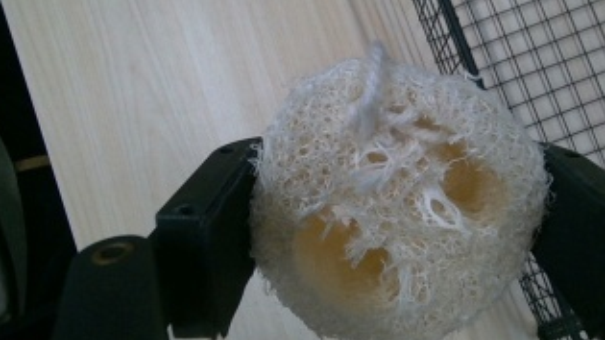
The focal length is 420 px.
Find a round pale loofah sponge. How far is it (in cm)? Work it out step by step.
Pixel: (404, 177)
Edges: (259, 160), (525, 254)
Size in pixels = sqrt((525 - 259)**2 + (254 - 160)**2) = 282 px
Physical size ~ 5.1 cm
Depth = focal length * physical size / size in pixels = 420 * 5.1 / 282 = 7.6 cm
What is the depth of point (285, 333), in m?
0.241
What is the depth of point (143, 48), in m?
0.258
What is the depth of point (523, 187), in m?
0.073
